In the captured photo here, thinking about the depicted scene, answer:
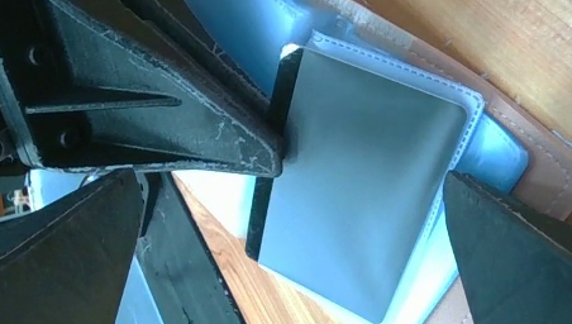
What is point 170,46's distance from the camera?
15.4cm

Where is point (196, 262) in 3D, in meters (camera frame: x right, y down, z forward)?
(-0.055, 0.062, 0.346)

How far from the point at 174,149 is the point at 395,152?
0.068 metres

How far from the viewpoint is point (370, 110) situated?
0.152 metres

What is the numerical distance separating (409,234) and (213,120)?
0.067 metres

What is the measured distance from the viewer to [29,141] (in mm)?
172

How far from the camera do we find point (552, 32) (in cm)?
12.2

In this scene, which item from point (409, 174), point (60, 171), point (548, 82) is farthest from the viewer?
point (60, 171)

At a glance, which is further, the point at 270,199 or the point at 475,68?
the point at 270,199

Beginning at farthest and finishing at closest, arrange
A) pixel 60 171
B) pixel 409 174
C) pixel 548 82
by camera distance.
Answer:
pixel 60 171, pixel 409 174, pixel 548 82

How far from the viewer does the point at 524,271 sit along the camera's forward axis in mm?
100

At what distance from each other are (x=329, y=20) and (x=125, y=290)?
40.6 centimetres

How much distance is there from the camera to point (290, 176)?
0.172 meters

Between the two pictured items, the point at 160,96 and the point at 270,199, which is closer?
the point at 160,96

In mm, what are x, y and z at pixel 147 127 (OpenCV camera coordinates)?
(-43, -11, 170)

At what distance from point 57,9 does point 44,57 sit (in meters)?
0.017

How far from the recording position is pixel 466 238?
0.449 ft

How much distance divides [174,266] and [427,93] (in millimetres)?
278

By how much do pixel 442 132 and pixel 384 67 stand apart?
0.92 inches

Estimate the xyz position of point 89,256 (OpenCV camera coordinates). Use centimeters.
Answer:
(-3.9, 1.9, 11.1)

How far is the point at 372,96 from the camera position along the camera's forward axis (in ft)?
0.492

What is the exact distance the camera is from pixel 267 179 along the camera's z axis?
0.176m

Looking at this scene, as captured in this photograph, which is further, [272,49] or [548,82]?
[272,49]
